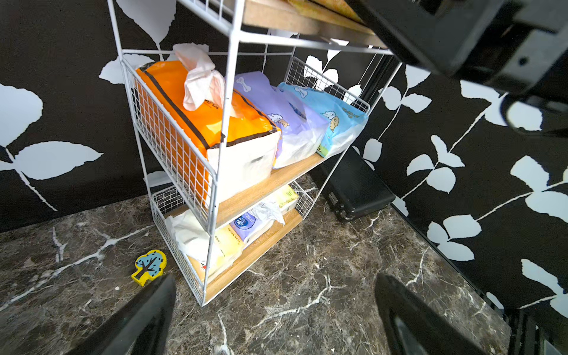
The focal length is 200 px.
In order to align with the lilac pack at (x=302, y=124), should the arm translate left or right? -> Right!
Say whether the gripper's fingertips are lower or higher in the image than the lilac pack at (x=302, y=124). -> Lower.
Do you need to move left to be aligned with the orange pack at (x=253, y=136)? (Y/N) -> Y
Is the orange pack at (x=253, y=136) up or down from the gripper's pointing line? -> Up.
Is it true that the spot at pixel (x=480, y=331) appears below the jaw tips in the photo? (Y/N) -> Y.
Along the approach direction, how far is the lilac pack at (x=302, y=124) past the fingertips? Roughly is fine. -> 19 centimeters.
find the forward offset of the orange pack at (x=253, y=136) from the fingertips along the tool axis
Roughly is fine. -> Roughly 12 centimeters.
